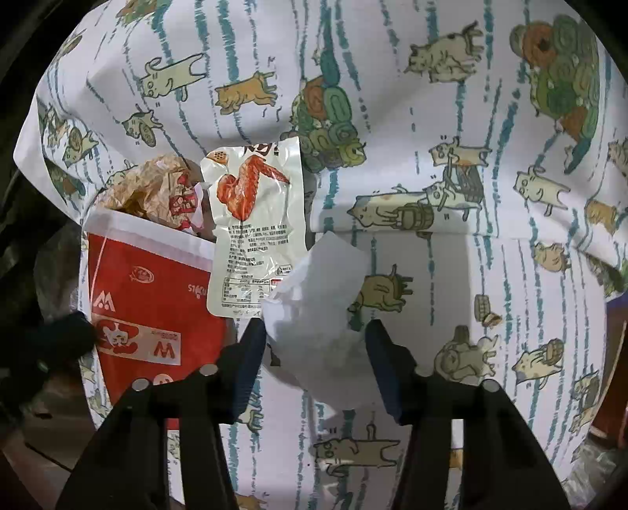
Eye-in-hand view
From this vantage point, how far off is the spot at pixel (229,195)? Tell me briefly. The spot at pixel (229,195) appears at a camera distance of 149 mm.
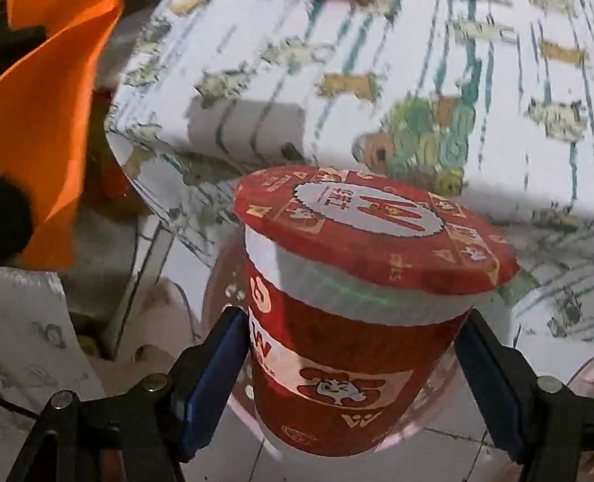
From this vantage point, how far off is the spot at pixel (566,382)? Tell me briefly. The spot at pixel (566,382) appears at a camera distance of 351 mm.
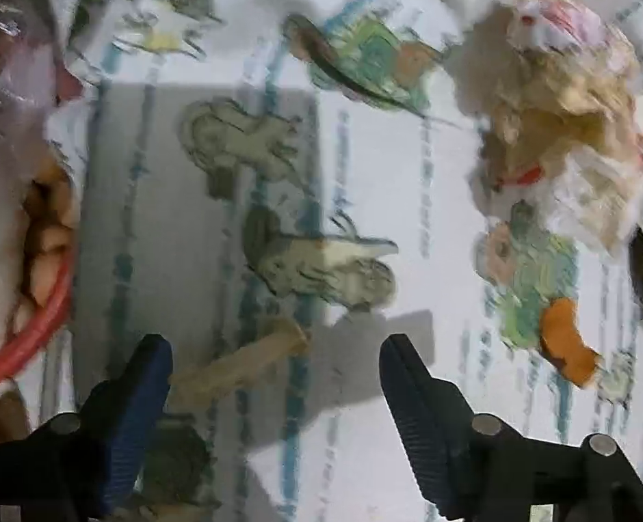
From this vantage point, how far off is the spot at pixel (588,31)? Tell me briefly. The spot at pixel (588,31) appears at a camera distance of 102 mm.
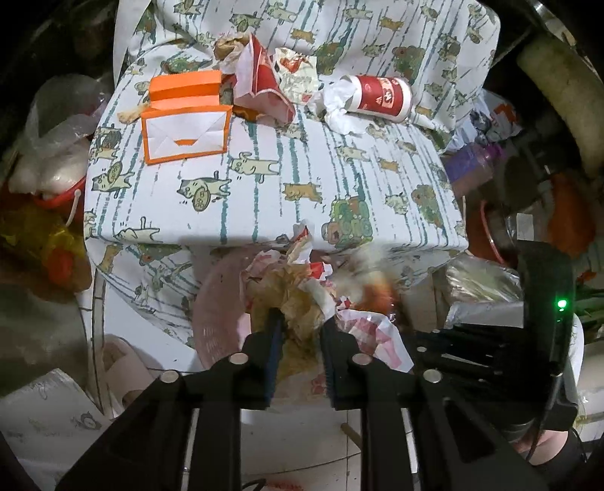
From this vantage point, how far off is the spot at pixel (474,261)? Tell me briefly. The spot at pixel (474,261) appears at a camera distance of 447 mm.
